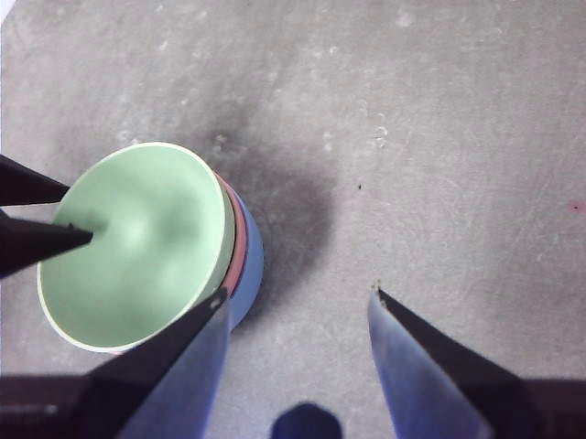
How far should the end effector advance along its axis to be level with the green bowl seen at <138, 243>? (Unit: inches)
About 8.3 in
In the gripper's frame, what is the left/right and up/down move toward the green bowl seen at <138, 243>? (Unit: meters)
Left 0.139 m, down 0.078 m
